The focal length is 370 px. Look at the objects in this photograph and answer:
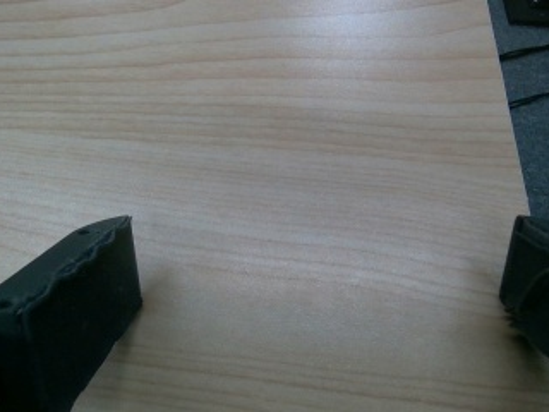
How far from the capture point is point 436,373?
111 millimetres

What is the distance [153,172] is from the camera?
0.146 metres

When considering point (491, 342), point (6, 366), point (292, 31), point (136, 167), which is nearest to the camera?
point (6, 366)

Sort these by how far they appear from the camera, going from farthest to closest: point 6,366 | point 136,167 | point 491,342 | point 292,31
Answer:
point 292,31 → point 136,167 → point 491,342 → point 6,366

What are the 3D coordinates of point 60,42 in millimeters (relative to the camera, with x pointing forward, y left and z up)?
(181, 102, 79)

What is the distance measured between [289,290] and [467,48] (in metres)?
0.135

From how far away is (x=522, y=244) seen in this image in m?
0.083

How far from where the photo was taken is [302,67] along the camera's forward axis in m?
0.164

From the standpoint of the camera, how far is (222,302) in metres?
0.124

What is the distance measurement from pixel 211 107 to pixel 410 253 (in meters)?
0.099

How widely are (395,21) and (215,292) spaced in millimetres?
148

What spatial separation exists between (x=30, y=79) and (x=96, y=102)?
3.7cm

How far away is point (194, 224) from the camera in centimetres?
13.6

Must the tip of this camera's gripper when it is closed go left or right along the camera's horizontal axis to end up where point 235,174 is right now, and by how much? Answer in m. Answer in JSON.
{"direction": "left", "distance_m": 0.027}

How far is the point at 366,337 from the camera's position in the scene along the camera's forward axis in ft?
0.381

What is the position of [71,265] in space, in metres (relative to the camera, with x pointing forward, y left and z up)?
(0.073, 0.039, -0.011)

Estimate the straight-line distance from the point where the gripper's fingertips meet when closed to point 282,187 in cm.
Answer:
3.3

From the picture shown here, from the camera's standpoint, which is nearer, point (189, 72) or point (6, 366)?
point (6, 366)

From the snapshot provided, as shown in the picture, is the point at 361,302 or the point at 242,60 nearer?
the point at 361,302

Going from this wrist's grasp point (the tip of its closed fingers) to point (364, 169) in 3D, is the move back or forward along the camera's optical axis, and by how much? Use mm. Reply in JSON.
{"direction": "forward", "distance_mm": 29}

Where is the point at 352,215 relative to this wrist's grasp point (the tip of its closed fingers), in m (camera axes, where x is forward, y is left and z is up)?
(0.022, -0.015, 0.005)

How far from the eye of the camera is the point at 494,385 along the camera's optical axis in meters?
0.108

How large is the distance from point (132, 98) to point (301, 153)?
0.256 ft

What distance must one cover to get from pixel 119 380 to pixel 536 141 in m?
1.042

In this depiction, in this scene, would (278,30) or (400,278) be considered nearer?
(400,278)

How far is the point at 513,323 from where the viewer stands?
4.49 inches

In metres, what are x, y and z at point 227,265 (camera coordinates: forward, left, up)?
(0.129, 0.016, -0.020)
